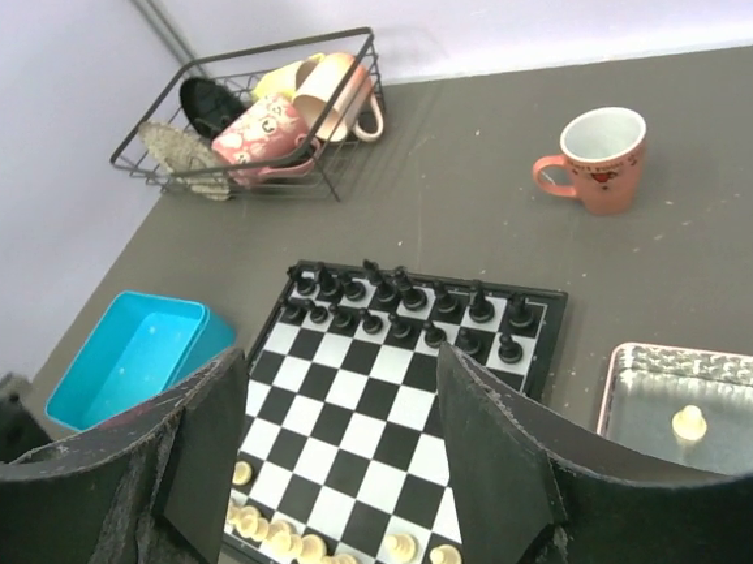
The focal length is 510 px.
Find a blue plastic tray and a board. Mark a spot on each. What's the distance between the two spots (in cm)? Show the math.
Blue plastic tray: at (149, 341), depth ≈ 69.5 cm
Board: at (343, 446), depth ≈ 46.6 cm
Offset in the image plane ≈ 28.0 cm
Depth offset = 69.5 - 46.6 = 22.9 cm
Straight-line distance = √(offset in the image plane² + depth offset²) = √(28.0² + 22.9²) = 36.2 cm
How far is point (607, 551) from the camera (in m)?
0.057
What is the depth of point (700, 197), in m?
0.477
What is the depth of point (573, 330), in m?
0.457
